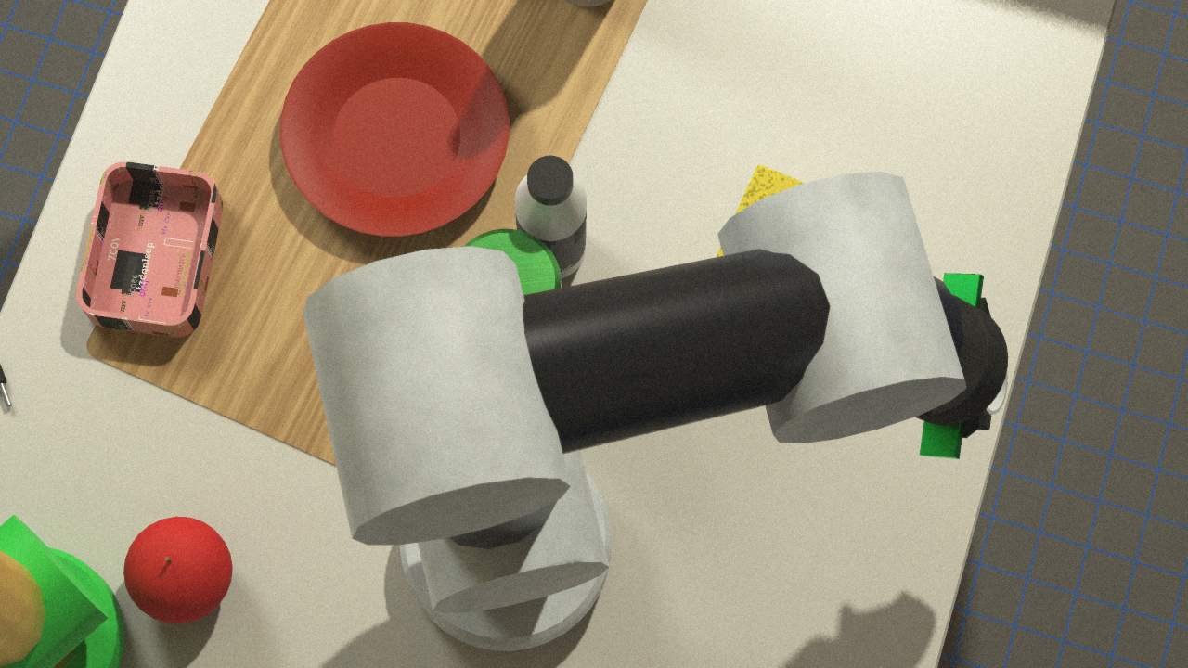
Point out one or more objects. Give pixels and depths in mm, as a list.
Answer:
- plate (394, 129): 1562 mm

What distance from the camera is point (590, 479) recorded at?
4.806 feet

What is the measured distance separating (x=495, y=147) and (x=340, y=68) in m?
0.13

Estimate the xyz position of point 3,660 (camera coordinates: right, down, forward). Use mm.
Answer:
(-357, 197, 1312)

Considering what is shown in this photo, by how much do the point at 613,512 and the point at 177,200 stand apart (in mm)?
383

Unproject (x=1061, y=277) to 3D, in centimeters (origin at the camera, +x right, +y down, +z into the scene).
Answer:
(54.3, -6.5, 252.1)

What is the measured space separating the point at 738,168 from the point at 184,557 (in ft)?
1.57

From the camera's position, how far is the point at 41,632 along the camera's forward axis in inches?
52.56

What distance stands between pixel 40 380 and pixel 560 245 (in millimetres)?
378

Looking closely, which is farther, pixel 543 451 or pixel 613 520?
pixel 613 520

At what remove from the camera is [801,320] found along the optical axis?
1124 mm

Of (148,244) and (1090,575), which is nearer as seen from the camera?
(148,244)

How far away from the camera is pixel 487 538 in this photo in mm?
1222

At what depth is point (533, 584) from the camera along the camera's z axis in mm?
1296

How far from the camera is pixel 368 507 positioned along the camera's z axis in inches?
40.12

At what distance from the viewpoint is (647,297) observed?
43.10 inches

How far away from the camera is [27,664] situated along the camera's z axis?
4.394 ft

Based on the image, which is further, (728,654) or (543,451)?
(728,654)
